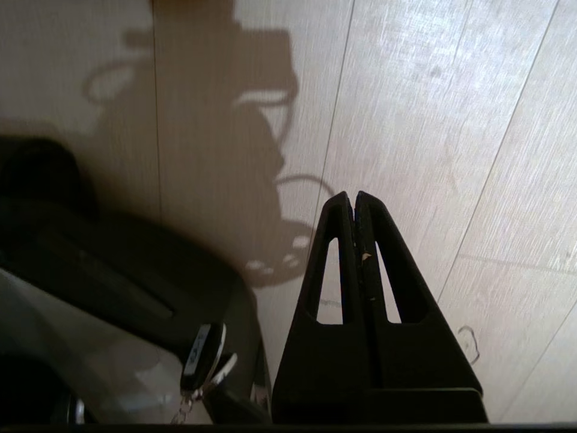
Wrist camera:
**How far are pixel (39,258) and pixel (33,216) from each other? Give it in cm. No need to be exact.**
4 centimeters.

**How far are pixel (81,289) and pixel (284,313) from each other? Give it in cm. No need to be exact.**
32 centimeters.

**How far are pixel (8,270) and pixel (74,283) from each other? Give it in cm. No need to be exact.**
4 centimeters.

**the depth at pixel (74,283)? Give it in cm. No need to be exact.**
30 centimeters.

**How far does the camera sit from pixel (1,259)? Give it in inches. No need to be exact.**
11 inches.

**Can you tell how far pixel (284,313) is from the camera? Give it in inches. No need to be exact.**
23 inches.

